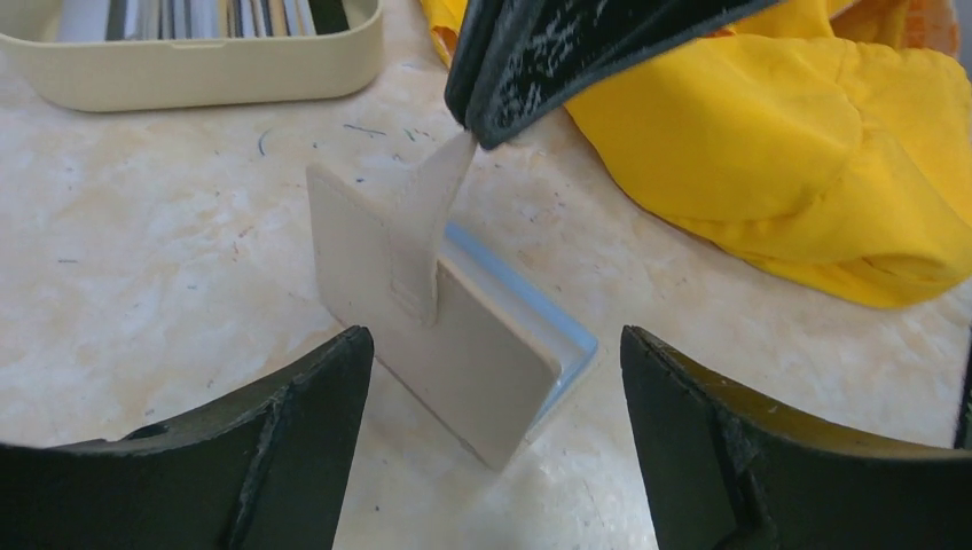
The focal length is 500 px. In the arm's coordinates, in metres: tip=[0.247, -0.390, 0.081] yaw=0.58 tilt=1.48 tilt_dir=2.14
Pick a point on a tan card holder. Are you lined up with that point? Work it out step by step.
Tan card holder: at (459, 332)
Going straight down, the gripper lands at: (493, 339)
Error right in the picture ≈ -0.010 m
Error up in the picture ≈ 0.004 m
Picture right, in the arm's axes = (cos(yaw), sin(yaw)) = (cos(0.58), sin(0.58)) = (0.836, 0.548)
Picture up, in the arm's axes = (-sin(yaw), cos(yaw)) = (-0.548, 0.836)
Move = error right * picture right + error up * picture up = -0.010 * (0.836, 0.548) + 0.004 * (-0.548, 0.836) = (-0.011, -0.002) m
Target = tip + move = (0.247, -0.390) + (-0.011, -0.002) = (0.236, -0.392) m
Distance to move = sqrt((-0.011)^2 + (-0.002)^2) = 0.011 m
Lined up (within 0.02 m)? 0.011 < 0.02, so yes
